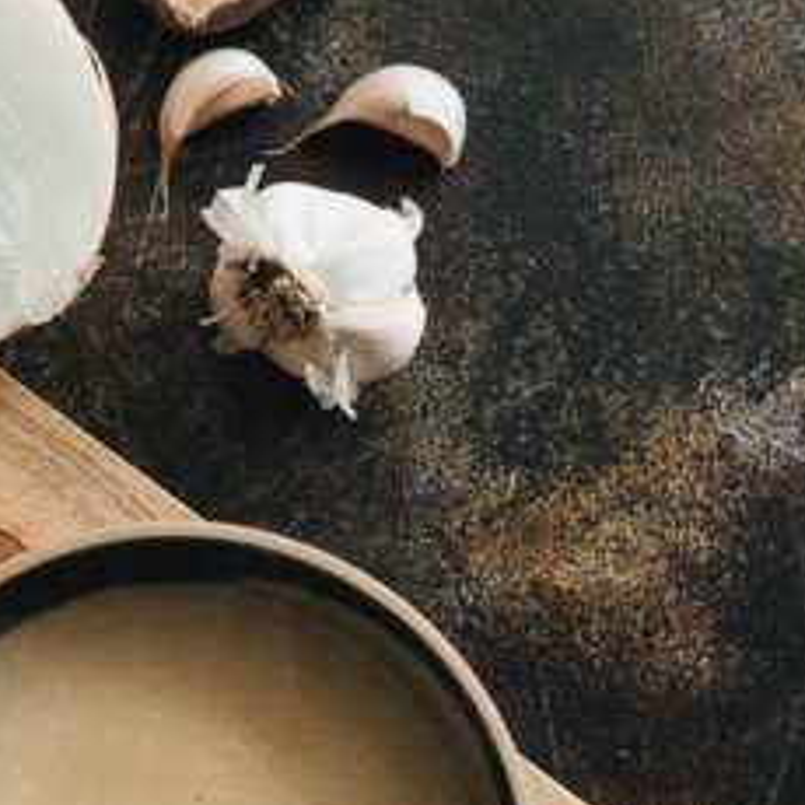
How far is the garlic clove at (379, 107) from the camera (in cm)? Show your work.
Opposite edges: (283, 146), (454, 168)
Physical size ≈ 4.0 cm
Size in pixels = √((454 - 283)² + (168 - 146)²) = 172 px
Focal length ≈ 2780 px
Depth = focal length × physical size / size in pixels = 2780 × 4.0 / 172 = 64.7 cm
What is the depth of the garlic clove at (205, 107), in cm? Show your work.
Opposite edges: (278, 78), (151, 209)
Physical size ≈ 4.2 cm
Size in pixels = √((278 - 151)² + (209 - 78)²) = 182 px
Depth = focal length × physical size / size in pixels = 2780 × 4.2 / 182 = 64.2 cm
